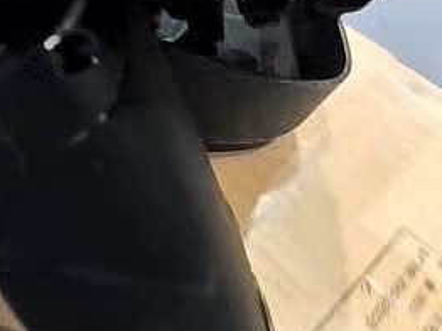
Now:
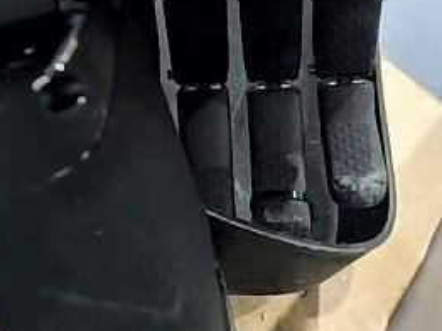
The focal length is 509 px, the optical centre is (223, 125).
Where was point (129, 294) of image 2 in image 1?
on the gripper
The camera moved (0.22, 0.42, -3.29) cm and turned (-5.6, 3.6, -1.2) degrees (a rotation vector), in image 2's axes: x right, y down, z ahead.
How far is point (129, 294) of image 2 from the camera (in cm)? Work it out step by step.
Same point in image 1: it moves with the camera, so can't triangulate
Estimated depth ~ 7.1 cm
